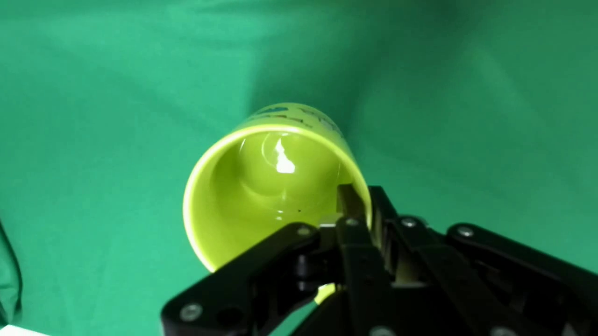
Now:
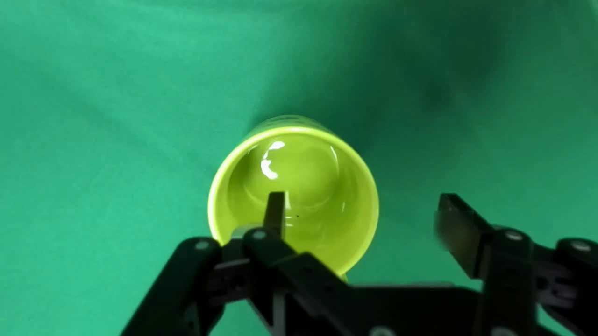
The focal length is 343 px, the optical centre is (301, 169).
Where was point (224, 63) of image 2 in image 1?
[286, 56]
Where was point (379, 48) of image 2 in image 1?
[432, 22]
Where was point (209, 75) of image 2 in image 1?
[274, 69]
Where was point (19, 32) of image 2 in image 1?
[106, 52]
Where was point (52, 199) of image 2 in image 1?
[152, 191]
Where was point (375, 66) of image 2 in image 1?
[429, 40]
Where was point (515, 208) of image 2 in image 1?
[570, 158]
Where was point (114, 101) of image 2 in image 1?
[193, 103]
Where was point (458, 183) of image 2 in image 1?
[512, 141]
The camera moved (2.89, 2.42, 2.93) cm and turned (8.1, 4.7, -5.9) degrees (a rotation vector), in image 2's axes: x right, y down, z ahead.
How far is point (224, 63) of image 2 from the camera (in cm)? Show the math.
In image 1: (286, 56)
Lens distortion: small
With the camera's turn undone = (286, 56) rotated by (-8.1, -4.7, 5.9) degrees = (268, 105)
Disparity in x = 268 − 224 = 44 px
Pixels from centre = 268 − 301 = -33 px
Depth = (focal length × move right − pixels from centre × move ahead) / disparity = (343 × 2.89 − (-33) × 2.93) / 44 = (991.27 − (-96.69)) / 44 = 1087.96 / 44 = 24.7 cm
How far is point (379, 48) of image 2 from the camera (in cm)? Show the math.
In image 1: (432, 22)
Lens distortion: small
With the camera's turn undone = (432, 22) rotated by (-8.1, -4.7, 5.9) degrees = (406, 91)
Disparity in y = 91 − 48 = 43 px
Pixels from centre = 91 − 169 = -78 px
Depth = (focal length × move down − pixels from centre × move ahead) / disparity = (343 × 2.42 − (-78) × 2.93) / 43 = (830.06 − (-228.54)) / 43 = 1058.6 / 43 = 24.6 cm
